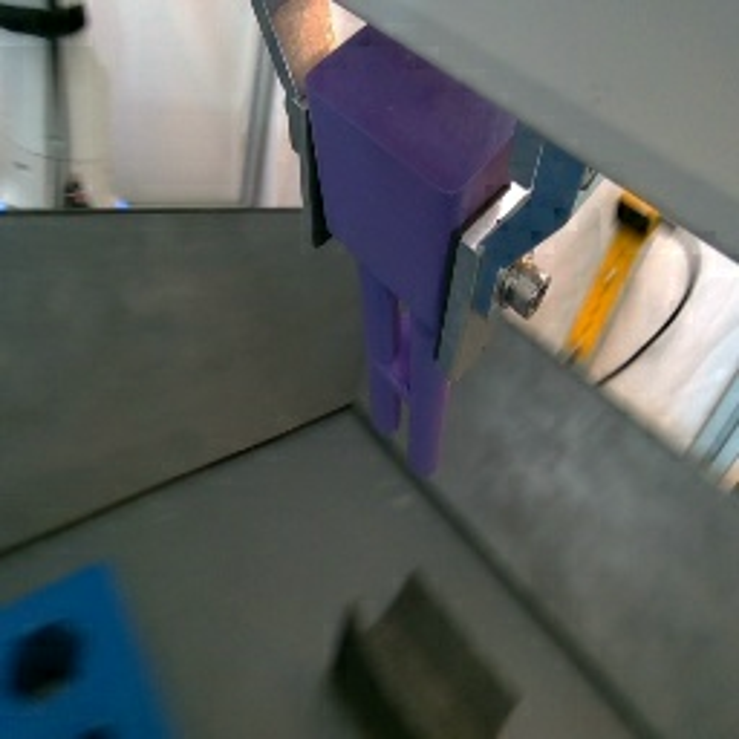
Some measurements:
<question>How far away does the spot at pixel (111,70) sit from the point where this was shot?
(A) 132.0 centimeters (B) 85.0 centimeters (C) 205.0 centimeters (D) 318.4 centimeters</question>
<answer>(B) 85.0 centimeters</answer>
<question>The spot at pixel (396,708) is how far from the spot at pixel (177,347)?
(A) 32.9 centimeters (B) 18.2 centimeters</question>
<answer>(A) 32.9 centimeters</answer>
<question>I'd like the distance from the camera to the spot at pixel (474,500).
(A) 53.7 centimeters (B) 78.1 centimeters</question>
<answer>(A) 53.7 centimeters</answer>
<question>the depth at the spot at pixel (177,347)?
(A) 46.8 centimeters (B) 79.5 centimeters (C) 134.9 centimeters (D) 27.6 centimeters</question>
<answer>(A) 46.8 centimeters</answer>
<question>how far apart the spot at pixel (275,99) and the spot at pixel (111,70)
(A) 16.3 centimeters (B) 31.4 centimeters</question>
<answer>(B) 31.4 centimeters</answer>
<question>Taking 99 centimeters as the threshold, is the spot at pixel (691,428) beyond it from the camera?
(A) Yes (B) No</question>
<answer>(B) No</answer>
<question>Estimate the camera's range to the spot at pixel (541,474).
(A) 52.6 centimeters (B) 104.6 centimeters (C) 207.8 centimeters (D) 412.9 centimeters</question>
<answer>(A) 52.6 centimeters</answer>
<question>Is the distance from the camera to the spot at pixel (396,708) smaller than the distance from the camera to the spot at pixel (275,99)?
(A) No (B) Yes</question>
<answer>(B) Yes</answer>
